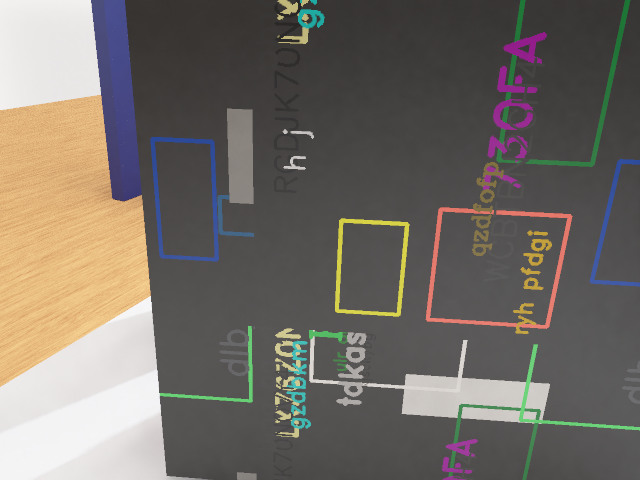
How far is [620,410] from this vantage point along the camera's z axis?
0.704 feet

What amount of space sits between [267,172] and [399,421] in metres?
0.110

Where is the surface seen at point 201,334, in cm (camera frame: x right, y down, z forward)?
(-4.4, 3.5, 21.5)

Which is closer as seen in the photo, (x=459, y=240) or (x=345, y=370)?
(x=459, y=240)

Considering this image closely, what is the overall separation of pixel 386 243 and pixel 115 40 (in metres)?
2.631

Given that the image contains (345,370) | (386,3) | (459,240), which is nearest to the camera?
(386,3)

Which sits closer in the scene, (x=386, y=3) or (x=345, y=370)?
(x=386, y=3)

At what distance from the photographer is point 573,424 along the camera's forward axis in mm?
218

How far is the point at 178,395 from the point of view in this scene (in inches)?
8.90

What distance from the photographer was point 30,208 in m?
2.617

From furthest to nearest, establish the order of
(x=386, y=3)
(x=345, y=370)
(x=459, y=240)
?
(x=345, y=370), (x=459, y=240), (x=386, y=3)

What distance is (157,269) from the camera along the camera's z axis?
206 millimetres

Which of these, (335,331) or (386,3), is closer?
(386,3)

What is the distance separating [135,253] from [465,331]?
212.4 cm

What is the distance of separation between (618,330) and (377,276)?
8.7 centimetres

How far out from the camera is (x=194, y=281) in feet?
0.678

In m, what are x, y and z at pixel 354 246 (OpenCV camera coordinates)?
(0.012, 0.002, 0.197)

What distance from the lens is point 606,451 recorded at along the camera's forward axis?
22.2 cm

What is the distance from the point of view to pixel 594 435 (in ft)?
0.720

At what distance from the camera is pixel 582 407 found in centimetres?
21.5

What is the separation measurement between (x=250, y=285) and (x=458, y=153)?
0.085m

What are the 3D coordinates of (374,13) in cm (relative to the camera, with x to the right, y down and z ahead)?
(1.6, -6.6, 16.9)

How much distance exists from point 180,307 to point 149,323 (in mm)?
158
